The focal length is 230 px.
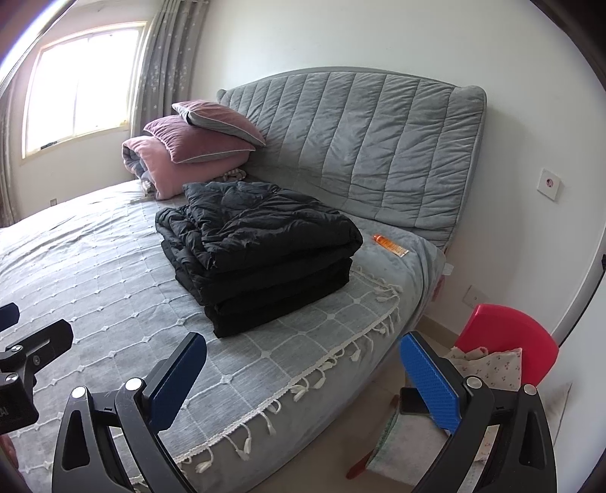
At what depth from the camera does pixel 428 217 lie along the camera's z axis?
699 millimetres

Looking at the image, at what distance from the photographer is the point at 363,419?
0.661 m

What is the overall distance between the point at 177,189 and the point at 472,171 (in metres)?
1.189

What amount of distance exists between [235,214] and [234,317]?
16.4 centimetres

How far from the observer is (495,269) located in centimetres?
66.1

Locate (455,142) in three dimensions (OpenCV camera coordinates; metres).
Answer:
(0.520, -0.423, 0.593)

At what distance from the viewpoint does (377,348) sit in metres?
0.411

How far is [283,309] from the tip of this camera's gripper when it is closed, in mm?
272

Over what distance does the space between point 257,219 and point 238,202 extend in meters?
0.080

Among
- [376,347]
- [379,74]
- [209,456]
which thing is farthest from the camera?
[379,74]

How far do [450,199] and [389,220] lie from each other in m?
0.235

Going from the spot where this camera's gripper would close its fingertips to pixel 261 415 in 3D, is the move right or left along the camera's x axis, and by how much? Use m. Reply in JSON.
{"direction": "left", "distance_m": 0.054}

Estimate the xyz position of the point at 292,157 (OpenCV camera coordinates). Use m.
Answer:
(-0.050, -0.508, 1.012)

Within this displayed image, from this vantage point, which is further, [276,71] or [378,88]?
[276,71]

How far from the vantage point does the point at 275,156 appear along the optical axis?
108.4 cm

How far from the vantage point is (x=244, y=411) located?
0.245m

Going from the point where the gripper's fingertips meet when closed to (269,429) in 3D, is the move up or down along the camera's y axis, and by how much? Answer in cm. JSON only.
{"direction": "down", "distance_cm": 16.7}

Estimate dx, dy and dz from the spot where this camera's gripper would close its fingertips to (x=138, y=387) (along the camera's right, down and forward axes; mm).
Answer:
(-60, 6, -70)

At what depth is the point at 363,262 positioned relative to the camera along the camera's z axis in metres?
0.602

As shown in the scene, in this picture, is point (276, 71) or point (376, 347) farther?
point (276, 71)

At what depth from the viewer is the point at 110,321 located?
1.030ft

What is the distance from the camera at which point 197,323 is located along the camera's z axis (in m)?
0.361

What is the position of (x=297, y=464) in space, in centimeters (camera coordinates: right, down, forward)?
(-2.0, 59.7, 52.0)

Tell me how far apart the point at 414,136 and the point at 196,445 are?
0.974 metres

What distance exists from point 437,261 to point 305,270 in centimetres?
53.2

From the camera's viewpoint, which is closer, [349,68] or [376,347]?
[376,347]

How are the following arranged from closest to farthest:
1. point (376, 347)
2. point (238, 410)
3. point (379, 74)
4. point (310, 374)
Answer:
1. point (238, 410)
2. point (310, 374)
3. point (376, 347)
4. point (379, 74)
